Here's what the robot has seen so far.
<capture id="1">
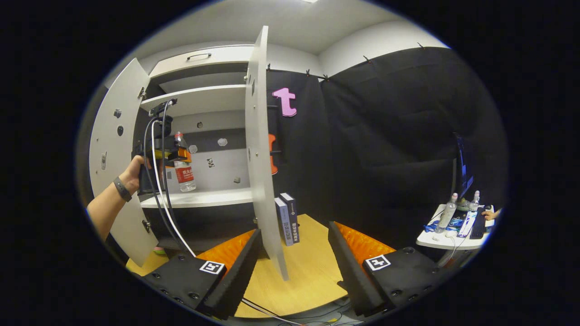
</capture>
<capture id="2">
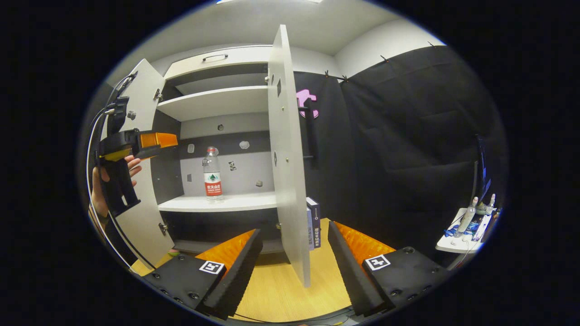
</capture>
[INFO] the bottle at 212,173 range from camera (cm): 50
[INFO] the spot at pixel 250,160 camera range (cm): 80
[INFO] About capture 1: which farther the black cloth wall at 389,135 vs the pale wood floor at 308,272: black cloth wall
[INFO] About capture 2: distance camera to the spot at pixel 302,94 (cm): 110
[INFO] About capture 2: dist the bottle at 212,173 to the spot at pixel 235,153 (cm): 30
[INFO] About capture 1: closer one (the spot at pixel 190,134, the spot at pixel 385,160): spot at pixel 190,134
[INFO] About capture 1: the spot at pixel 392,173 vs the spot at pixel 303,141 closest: spot at pixel 392,173
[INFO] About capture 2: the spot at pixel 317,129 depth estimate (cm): 111
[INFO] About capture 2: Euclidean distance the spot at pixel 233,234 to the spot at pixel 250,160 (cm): 48
